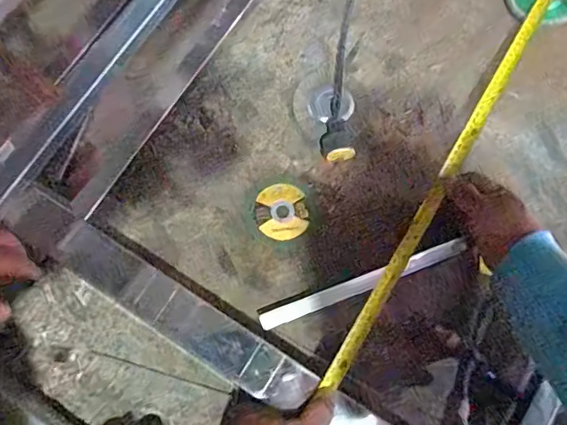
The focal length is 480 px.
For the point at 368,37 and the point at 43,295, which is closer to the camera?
the point at 43,295

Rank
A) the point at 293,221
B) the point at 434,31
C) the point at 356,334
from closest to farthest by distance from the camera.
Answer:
the point at 356,334 < the point at 293,221 < the point at 434,31

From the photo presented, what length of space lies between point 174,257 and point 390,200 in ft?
0.86

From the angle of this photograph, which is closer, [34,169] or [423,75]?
[34,169]

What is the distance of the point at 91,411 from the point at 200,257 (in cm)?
19.8

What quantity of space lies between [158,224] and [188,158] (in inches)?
3.49

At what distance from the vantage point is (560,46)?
24.75 inches

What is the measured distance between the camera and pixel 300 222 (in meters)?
0.57

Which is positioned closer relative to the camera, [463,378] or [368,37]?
[463,378]

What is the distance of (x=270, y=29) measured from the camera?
63.2 centimetres

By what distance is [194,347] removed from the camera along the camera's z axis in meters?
0.52

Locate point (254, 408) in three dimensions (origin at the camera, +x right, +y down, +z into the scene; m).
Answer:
(-0.031, 0.206, 0.511)

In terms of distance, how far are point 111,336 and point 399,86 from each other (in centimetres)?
46.0

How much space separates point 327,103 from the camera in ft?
1.96

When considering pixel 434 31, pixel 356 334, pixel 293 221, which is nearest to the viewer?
pixel 356 334

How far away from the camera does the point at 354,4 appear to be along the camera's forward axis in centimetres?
64.1

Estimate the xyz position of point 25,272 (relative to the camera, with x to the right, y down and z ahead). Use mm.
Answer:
(-241, 56, 450)

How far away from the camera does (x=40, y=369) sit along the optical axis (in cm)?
52.1

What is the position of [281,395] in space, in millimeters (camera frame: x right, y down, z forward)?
(-1, 180, 476)

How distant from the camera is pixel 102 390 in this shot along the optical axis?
51.9cm

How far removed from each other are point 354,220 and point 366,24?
0.871 feet

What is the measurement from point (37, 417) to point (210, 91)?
1.337 ft

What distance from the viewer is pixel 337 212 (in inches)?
22.68
